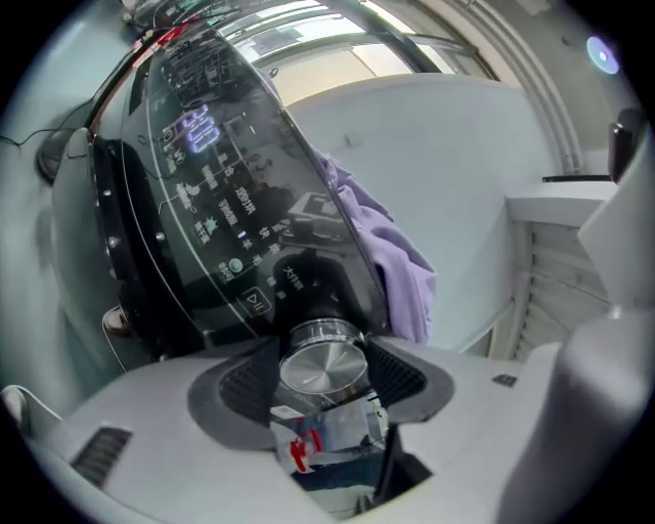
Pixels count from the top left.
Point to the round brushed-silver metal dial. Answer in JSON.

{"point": [322, 365]}

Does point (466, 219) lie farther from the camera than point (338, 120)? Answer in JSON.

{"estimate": true}

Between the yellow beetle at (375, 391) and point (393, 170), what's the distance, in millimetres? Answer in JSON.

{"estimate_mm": null}

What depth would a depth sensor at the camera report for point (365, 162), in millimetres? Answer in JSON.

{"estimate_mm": 749}

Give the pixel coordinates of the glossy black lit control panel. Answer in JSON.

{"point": [206, 194]}

